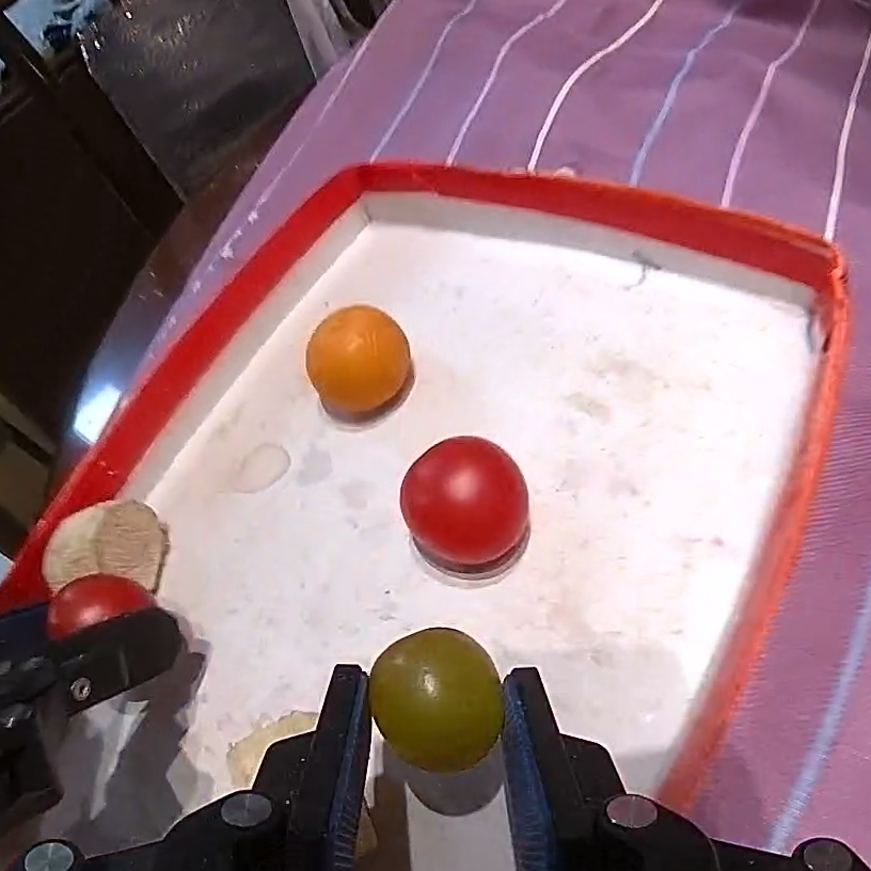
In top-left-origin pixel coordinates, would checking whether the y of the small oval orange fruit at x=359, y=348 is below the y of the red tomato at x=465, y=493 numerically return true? yes
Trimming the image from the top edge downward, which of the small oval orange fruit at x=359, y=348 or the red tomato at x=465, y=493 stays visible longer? the red tomato
